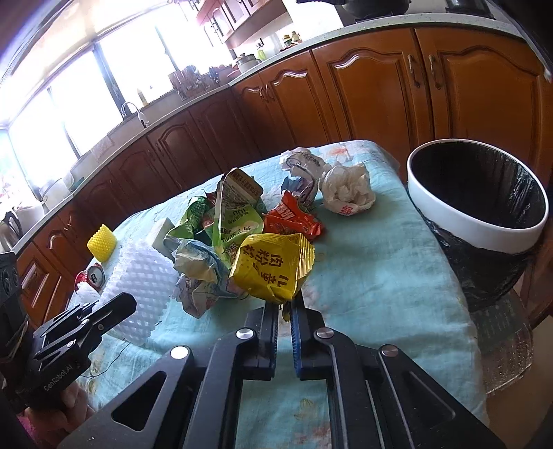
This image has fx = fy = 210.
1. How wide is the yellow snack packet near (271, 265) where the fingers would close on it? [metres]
0.037
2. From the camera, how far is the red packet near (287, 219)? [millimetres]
201
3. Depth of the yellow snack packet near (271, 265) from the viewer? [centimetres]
10.7
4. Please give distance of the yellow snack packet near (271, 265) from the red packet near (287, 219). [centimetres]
10.0
